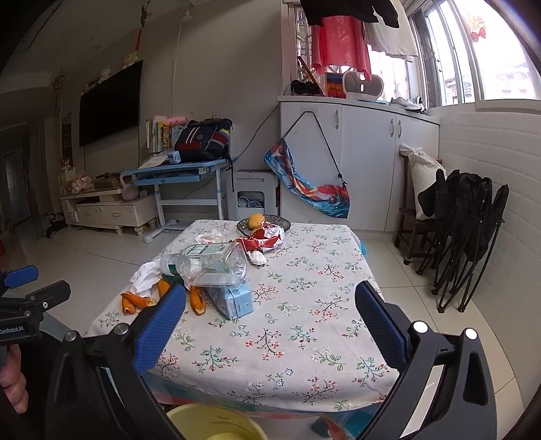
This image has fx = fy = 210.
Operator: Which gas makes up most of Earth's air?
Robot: Nitrogen
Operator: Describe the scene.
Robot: A table with a patterned cloth stands in a tiled room, with food items, a clear plastic container and packaging gathered on its left side. Behind it are a small blue desk with a bag on top, tall pale cabinets and clothes hanging near the windows. Dark gripper fingers with blue pads reach in from the bottom of the view.
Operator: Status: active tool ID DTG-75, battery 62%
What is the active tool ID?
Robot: DTG-75
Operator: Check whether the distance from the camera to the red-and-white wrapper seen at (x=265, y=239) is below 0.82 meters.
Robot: yep
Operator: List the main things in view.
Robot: Table, clear plastic container, blue box, wrapper, desk, bag, cabinets, TV, hanging clothes
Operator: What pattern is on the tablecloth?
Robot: Small floral sprigs on white
